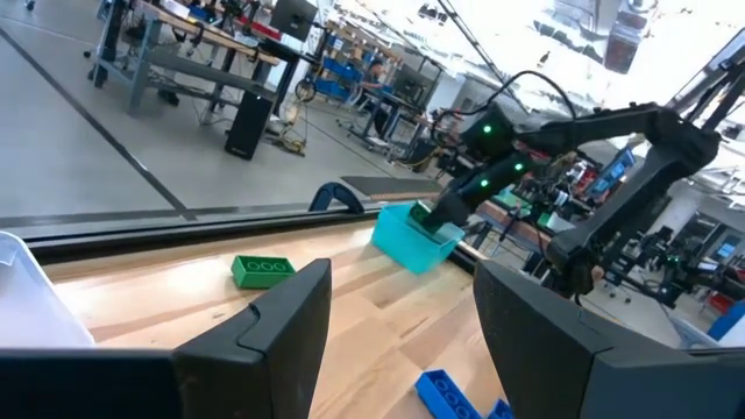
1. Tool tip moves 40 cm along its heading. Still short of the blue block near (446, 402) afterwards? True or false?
False.
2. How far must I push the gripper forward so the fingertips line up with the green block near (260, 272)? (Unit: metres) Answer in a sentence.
The remaining forward travel before the fingers are even with the green block near (260, 272) is 0.256 m.
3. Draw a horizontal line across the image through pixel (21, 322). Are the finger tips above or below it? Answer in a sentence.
In the image, the finger tips are above pixel (21, 322).
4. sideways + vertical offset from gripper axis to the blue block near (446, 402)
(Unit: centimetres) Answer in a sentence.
The gripper should go 5.5 cm to the right and 22.9 cm down.
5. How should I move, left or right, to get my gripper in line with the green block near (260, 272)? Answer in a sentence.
Horizontally, the green block near (260, 272) is offset from the gripper to the left.
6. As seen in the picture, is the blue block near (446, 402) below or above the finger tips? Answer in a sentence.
In the picture, the blue block near (446, 402) is below the finger tips.
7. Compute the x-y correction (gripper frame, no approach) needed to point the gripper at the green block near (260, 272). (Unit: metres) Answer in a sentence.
It's 0.133 m to the left and 0.140 m down in the gripper's frame.
